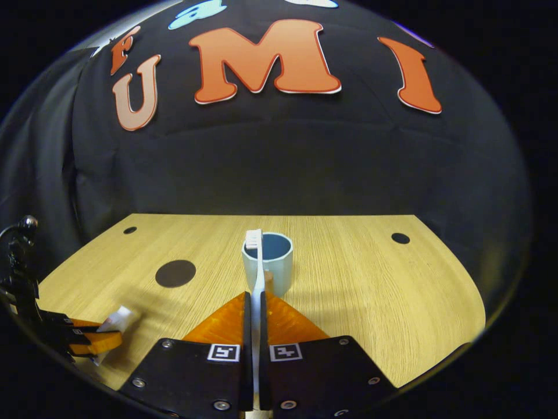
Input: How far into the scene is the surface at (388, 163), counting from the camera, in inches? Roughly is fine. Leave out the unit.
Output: 17
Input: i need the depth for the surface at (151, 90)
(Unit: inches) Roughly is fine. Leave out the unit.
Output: 14
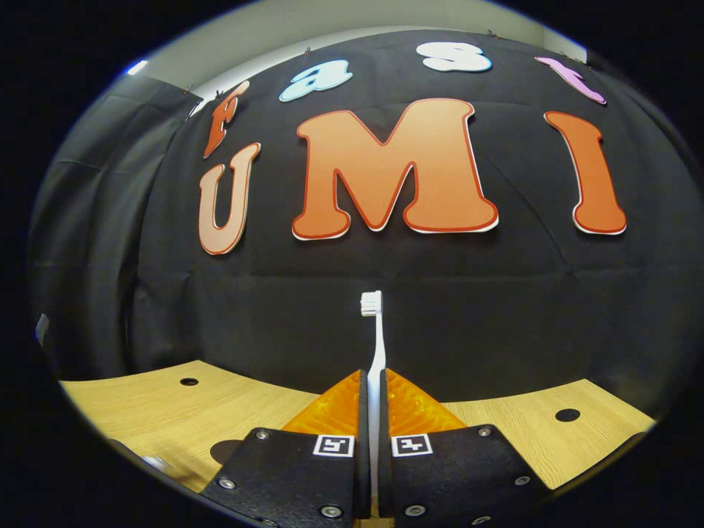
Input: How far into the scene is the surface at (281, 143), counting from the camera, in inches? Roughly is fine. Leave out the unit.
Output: 18
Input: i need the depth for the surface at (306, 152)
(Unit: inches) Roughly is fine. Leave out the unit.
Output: 17
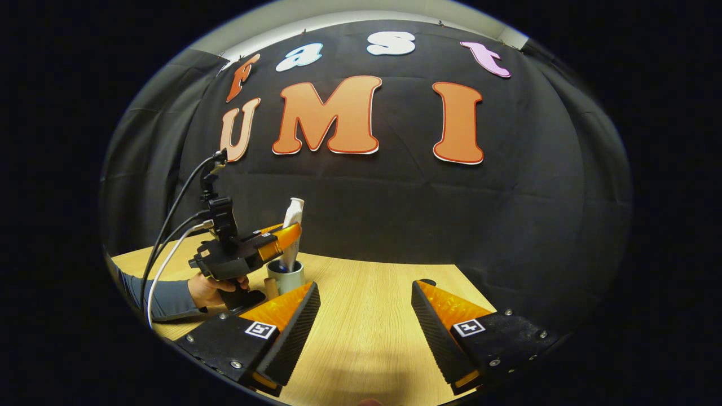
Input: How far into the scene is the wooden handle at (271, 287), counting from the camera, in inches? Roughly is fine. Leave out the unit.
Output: 11
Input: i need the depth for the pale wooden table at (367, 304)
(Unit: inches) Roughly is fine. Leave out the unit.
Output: 13
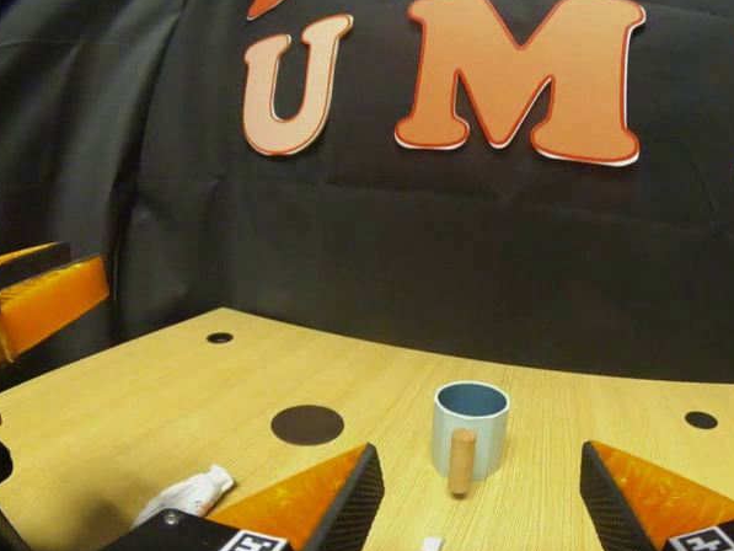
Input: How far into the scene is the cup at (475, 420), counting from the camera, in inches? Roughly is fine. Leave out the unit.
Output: 13
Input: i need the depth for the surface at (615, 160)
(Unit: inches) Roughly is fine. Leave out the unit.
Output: 18
